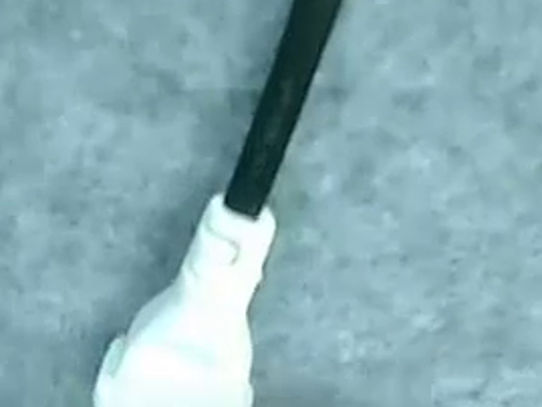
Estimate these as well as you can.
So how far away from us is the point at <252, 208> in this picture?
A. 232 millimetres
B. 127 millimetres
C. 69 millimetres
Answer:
B
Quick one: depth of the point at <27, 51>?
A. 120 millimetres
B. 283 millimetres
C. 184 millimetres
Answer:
A
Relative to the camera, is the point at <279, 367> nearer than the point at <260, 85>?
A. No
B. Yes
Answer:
A
